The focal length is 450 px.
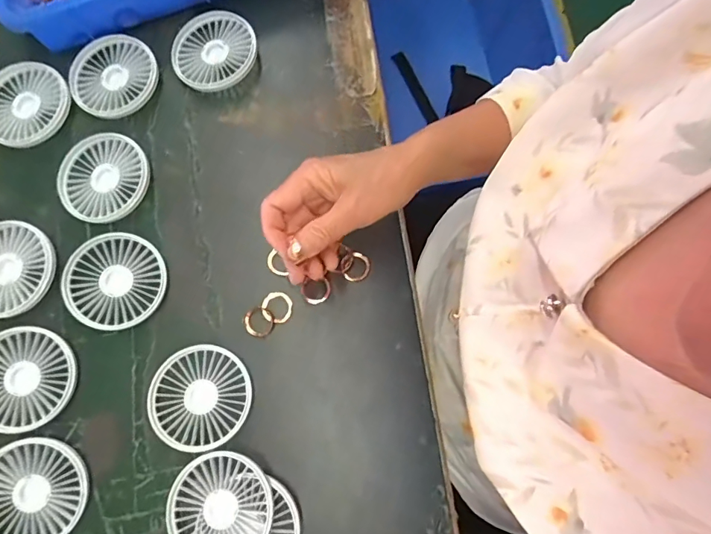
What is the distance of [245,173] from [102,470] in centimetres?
30.0

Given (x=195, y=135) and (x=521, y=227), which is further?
(x=195, y=135)

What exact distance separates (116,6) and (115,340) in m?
0.33

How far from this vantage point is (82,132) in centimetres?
45.1

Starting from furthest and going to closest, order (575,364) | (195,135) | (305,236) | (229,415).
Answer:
(195,135) → (229,415) → (305,236) → (575,364)

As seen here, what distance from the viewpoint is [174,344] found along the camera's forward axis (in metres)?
0.42

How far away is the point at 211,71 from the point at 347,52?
14.3cm

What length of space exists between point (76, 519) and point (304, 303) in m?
0.26

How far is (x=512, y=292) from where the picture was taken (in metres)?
0.31

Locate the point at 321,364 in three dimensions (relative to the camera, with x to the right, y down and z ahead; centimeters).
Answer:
(-3.1, 9.0, 42.0)

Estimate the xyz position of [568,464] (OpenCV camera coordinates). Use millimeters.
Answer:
(121, 112, 258)

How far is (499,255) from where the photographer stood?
0.32 metres

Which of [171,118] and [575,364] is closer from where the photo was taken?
[575,364]

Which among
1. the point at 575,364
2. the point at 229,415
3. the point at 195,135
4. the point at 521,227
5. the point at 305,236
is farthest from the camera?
the point at 195,135

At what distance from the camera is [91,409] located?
40.6cm

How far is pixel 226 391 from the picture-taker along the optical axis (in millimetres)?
403

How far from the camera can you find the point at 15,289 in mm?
413

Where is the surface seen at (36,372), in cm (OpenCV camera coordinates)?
(-28.2, 9.3, 40.2)

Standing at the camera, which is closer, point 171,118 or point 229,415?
point 229,415

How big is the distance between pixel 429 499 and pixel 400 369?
11.4 centimetres

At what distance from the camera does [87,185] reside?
0.44 meters

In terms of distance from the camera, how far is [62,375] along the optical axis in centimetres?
40.4

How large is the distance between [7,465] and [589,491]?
44.1 centimetres
